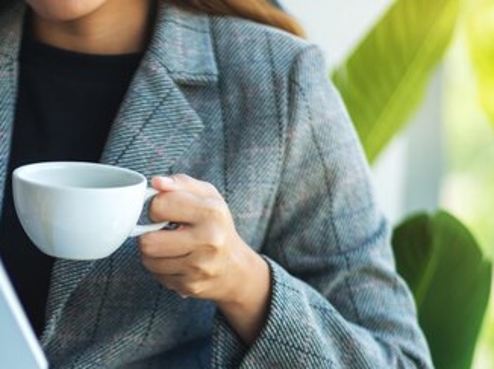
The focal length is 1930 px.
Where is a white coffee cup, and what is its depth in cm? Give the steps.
Pixel: (81, 207)
Edge pixels: (14, 200), (167, 223)
Apparent size = √((167 − 14)² + (223 − 200)²) = 155 px
Physical size ≈ 11.2 cm
Depth = focal length × physical size ÷ apparent size = 1930 × 11.2 ÷ 155 = 139.5 cm
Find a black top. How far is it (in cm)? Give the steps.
Pixel: (55, 132)
Edge pixels: (34, 328), (79, 53)
Apparent size = √((79 − 34)² + (328 − 53)²) = 279 px
Physical size ≈ 25.3 cm
Depth = focal length × physical size ÷ apparent size = 1930 × 25.3 ÷ 279 = 175.0 cm
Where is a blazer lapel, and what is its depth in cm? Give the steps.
Pixel: (150, 123)
Edge pixels: (44, 344), (202, 17)
Apparent size = √((202 − 44)² + (344 − 17)²) = 363 px
Physical size ≈ 31.9 cm
Depth = focal length × physical size ÷ apparent size = 1930 × 31.9 ÷ 363 = 169.6 cm
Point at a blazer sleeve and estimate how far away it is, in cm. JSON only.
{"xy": [326, 271], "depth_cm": 168.6}
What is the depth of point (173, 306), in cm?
167.5
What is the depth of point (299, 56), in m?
1.73
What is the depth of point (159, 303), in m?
1.67
